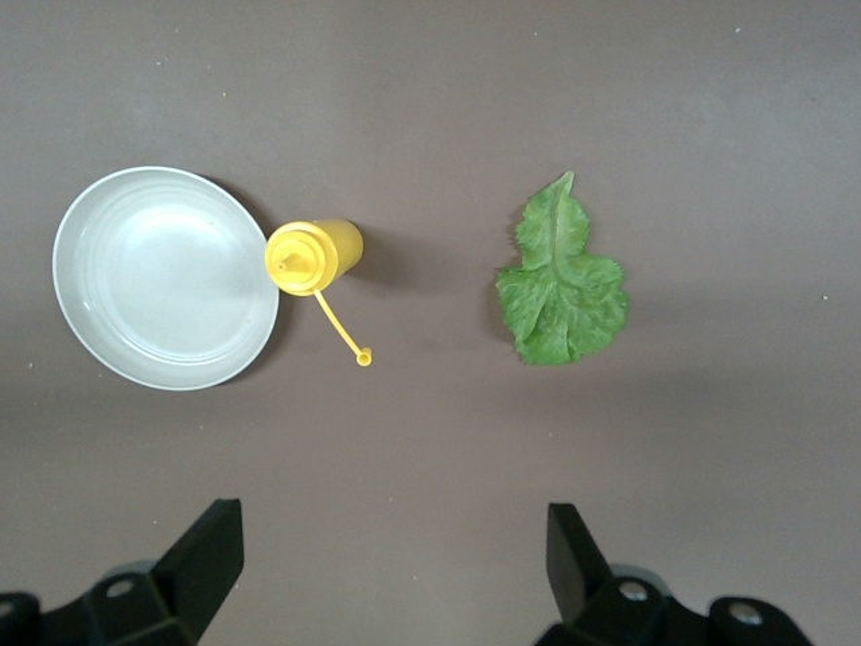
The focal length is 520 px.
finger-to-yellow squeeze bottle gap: 20.0cm.
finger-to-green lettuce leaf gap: 33.7cm.
